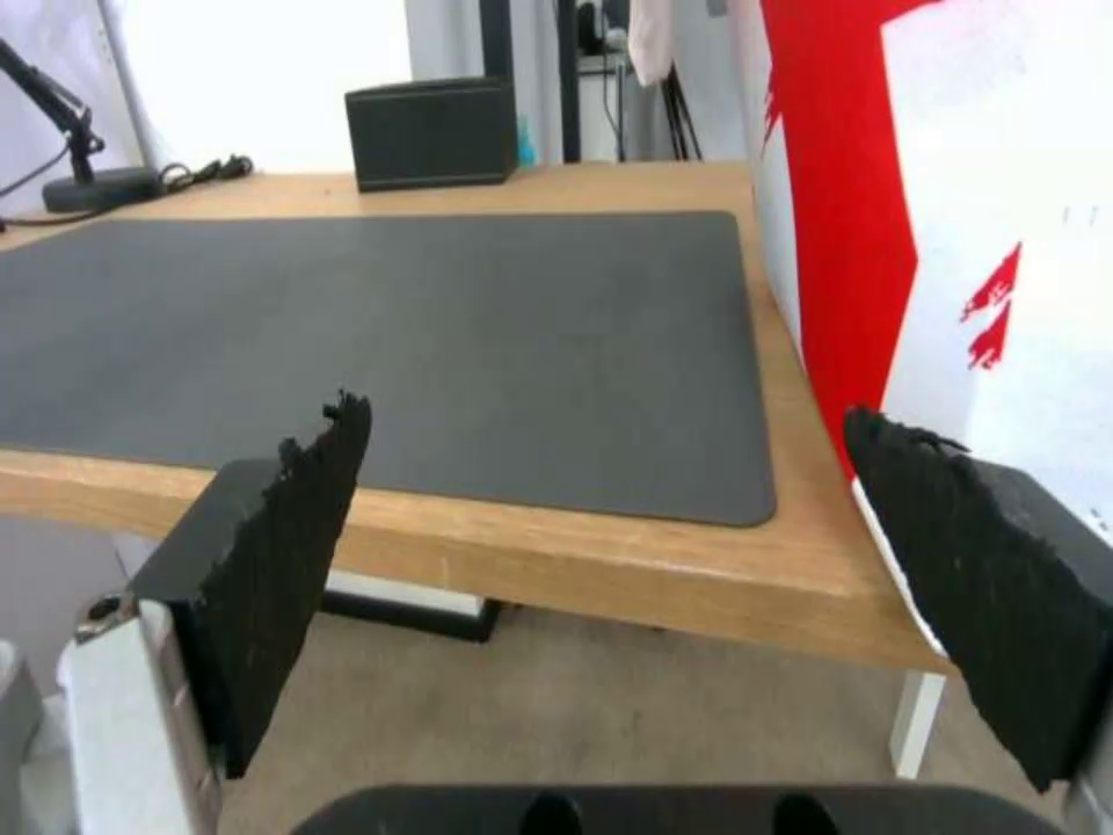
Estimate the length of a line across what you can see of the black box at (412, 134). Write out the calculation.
Physical size ≈ 21.5 cm
Edges: (351, 139), (515, 128)
Size in pixels = sqrt((515 - 351)^2 + (139 - 128)^2) = 164 px
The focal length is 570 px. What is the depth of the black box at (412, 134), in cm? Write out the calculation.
Distance = focal length * physical size / size in pixels = 570 * 21.5 / 164 = 74.7 cm
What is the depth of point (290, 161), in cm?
94.8
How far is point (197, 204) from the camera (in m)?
0.775
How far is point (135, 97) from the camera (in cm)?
97.9
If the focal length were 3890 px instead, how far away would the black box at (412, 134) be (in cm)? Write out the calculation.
Distance = focal length * physical size / size in pixels = 3890 * 21.5 / 164 = 510.0 cm
